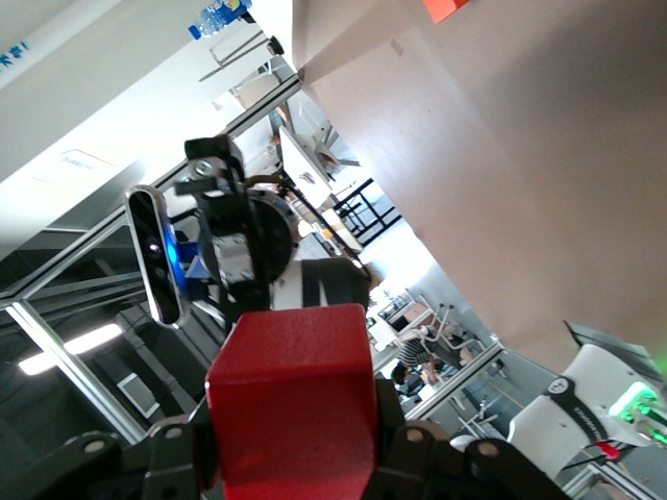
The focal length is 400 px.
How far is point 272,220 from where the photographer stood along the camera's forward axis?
0.835ft

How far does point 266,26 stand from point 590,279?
3.746 feet

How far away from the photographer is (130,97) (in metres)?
2.450

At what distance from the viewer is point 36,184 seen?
2.515m

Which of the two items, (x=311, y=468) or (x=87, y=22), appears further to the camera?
(x=87, y=22)

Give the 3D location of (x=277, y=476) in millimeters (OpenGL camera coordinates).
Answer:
(-18, -69, -122)

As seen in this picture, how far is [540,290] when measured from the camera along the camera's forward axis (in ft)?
2.810

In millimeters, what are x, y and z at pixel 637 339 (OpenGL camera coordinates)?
(499, -145, -662)

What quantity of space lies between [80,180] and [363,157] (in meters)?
2.399

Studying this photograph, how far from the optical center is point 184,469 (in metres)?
0.095

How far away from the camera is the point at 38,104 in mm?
2207

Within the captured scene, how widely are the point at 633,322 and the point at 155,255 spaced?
28.22 inches

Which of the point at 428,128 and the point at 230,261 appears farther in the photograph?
the point at 428,128

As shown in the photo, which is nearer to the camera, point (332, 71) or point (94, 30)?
point (332, 71)

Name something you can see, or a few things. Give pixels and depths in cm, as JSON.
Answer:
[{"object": "red block", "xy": [291, 401], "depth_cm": 11.7}]

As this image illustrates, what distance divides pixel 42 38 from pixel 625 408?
285.7 centimetres

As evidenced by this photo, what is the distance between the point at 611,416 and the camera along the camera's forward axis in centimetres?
70.6

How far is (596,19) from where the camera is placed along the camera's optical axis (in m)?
0.364
